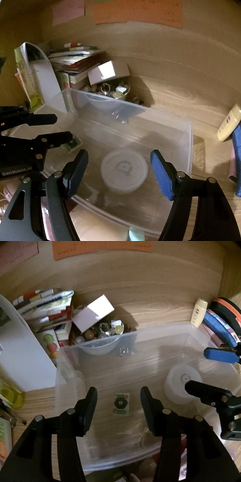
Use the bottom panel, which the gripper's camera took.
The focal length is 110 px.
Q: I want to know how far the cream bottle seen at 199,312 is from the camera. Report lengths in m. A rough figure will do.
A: 0.27 meters
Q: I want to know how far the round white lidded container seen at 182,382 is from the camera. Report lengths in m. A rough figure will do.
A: 0.16 meters
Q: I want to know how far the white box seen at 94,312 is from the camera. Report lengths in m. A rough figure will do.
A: 0.18 meters
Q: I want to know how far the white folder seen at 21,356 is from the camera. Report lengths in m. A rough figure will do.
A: 0.13 meters
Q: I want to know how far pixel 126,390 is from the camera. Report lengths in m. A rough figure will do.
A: 0.19 meters
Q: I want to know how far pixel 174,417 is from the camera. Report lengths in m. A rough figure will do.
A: 0.07 meters
